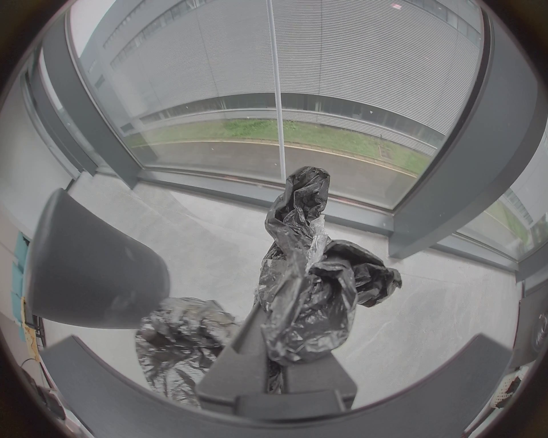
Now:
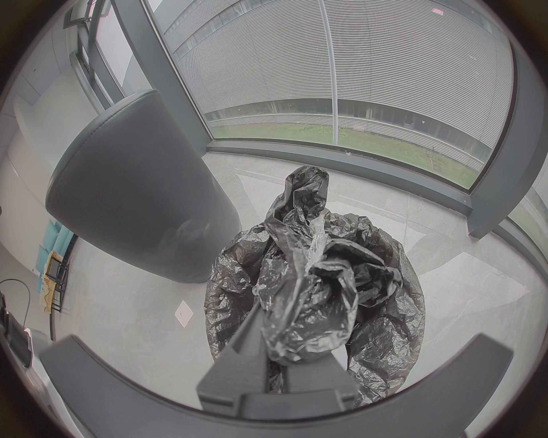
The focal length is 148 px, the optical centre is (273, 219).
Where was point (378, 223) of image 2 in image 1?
hidden
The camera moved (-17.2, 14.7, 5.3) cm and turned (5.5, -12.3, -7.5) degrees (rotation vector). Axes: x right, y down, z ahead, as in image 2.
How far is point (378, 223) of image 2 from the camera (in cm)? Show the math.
Same point in image 1: hidden, so can't triangulate
Depth by eye ≈ 35.1 cm
